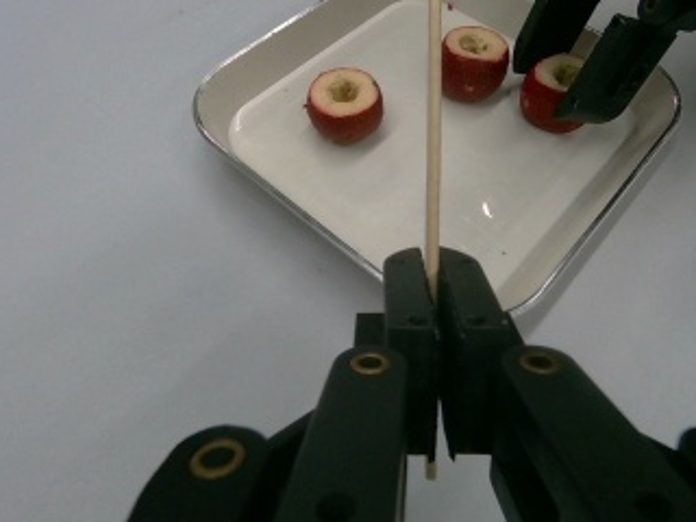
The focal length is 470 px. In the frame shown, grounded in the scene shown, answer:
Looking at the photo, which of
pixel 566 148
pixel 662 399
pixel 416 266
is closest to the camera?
pixel 416 266

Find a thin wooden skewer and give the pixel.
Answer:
[433, 131]

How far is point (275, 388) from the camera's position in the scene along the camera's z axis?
0.483 feet

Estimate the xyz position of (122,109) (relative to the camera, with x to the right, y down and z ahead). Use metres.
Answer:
(-0.096, -0.065, 0.208)

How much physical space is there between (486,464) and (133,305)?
12.3 centimetres

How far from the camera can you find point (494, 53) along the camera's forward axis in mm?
185

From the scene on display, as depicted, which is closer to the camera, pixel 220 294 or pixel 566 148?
pixel 220 294

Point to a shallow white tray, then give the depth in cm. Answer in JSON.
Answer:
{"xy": [244, 83], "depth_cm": 19.9}

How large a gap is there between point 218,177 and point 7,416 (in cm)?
10.3

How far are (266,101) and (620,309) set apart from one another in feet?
0.528

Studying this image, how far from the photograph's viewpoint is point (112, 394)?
14.9 centimetres

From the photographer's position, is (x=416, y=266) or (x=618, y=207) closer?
(x=416, y=266)

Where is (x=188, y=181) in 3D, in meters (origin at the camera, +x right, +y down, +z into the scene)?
(-0.062, -0.031, 0.188)

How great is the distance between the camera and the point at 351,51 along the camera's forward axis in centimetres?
21.8

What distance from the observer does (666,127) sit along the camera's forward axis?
0.553 feet

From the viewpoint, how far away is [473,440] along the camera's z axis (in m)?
0.076

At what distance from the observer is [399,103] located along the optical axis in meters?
0.200

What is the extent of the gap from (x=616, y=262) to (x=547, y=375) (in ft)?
0.394

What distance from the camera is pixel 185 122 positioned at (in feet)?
0.667
